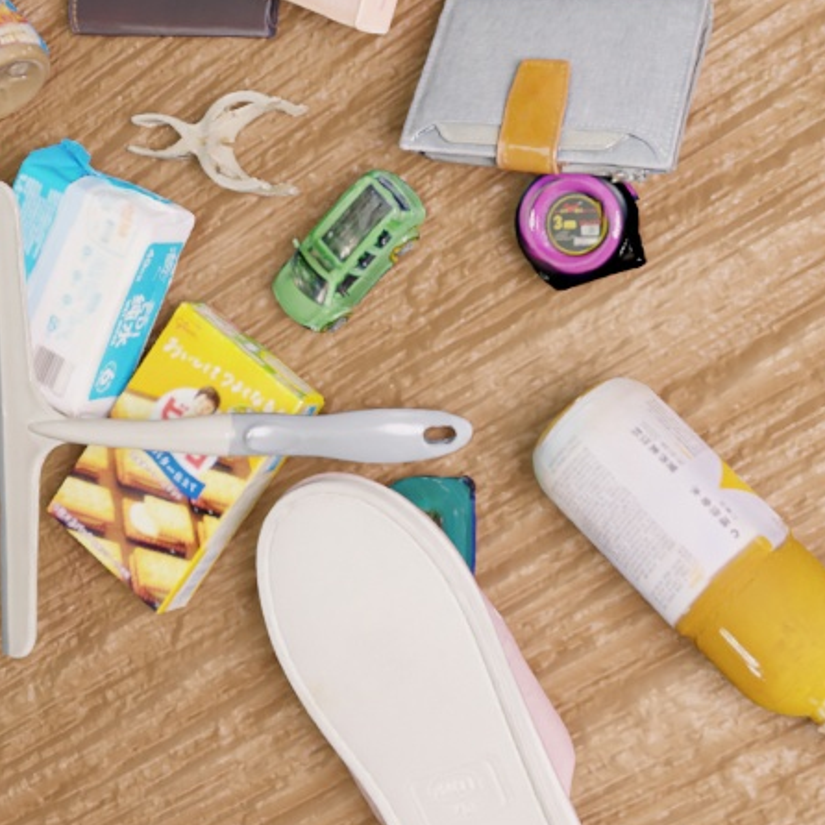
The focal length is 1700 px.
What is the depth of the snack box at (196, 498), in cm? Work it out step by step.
Edge pixels: (257, 344), (104, 566)
True span ≈ 14.0 cm
Apparent span = √((257 − 104)² + (566 − 344)²) = 270 px
Distance = focal length × true span / apparent span = 1700 × 14.0 / 270 = 88.1 cm
